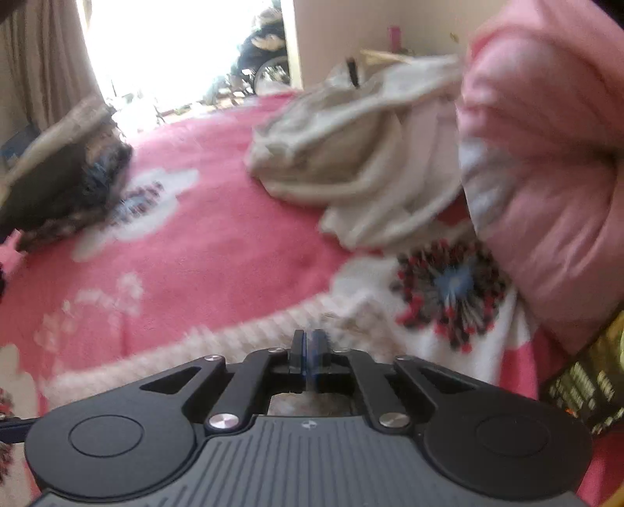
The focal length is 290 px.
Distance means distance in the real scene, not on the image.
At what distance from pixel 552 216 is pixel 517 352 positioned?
0.110 metres

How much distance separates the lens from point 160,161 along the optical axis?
1.704 ft

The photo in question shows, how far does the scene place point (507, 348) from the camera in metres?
0.190

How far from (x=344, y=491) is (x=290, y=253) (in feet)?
0.849

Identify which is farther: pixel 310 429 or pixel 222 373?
pixel 222 373

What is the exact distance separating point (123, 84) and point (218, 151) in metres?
1.968

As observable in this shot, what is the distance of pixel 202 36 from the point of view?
1.669 m

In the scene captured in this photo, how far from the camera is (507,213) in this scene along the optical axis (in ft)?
0.611

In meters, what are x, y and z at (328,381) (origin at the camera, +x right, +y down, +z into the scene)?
(0.006, 0.037, 0.089)

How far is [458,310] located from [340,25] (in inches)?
65.99

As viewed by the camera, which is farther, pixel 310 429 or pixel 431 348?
pixel 431 348

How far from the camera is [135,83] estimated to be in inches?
58.33

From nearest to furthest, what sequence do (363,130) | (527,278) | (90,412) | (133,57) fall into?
(90,412), (527,278), (363,130), (133,57)

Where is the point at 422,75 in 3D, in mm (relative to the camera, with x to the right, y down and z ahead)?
(167, -284, 339)

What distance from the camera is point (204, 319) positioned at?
0.240 meters

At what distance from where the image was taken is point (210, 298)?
0.256m

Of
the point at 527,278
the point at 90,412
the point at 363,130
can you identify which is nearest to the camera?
the point at 90,412

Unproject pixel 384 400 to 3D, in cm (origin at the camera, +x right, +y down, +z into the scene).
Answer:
(1.8, 3.2, 6.4)

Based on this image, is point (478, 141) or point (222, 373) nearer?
point (222, 373)

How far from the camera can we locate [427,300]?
233 millimetres

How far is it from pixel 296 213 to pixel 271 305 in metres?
0.132

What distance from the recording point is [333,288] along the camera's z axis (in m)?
0.255

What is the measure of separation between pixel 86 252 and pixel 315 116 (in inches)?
15.63
